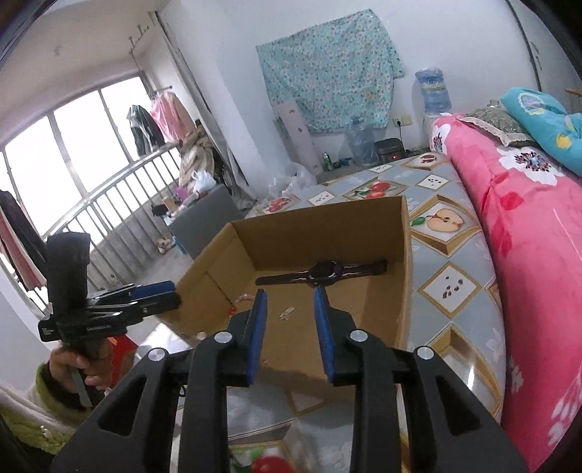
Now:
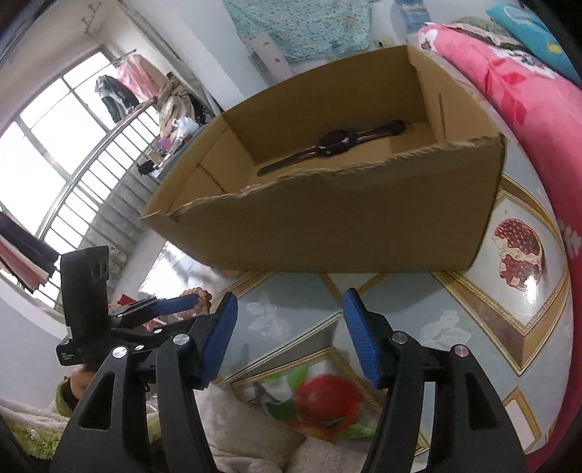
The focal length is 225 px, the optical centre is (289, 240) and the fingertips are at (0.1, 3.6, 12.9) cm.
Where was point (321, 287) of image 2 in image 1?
[284, 401]
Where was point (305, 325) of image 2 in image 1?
[269, 422]
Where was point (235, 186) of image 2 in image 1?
[235, 292]
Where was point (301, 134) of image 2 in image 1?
[298, 255]
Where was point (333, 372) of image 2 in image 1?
[280, 455]
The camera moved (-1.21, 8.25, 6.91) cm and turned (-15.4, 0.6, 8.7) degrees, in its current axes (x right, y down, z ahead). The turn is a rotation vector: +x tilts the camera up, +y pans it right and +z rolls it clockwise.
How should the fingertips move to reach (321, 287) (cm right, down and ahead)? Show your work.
Match in image 1: (284, 401)
Lens distortion: too large to triangulate
Depth by eye ≈ 18.9 cm
Right of the camera ≈ 2.7 cm
Down from the camera ≈ 4.1 cm
Offset = (right, down, depth) - fingertips = (2.7, 4.1, 18.9) - (0.1, 3.6, 12.9) = (2.6, 0.5, 6.0) cm
Is that point where the fingertips would close? no
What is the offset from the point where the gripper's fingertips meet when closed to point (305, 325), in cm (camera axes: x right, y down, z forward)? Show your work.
Match in image 1: (269, 422)
Lens distortion: too large to triangulate
Depth by eye ≈ 17.5 cm
Right of the camera ≈ 1.3 cm
Down from the camera ≈ 7.0 cm
Offset = (right, down, depth) - fingertips = (1.3, 7.0, 17.5) - (0.1, 3.6, 12.9) = (1.2, 3.4, 4.6) cm
Is that point where the fingertips would close? no
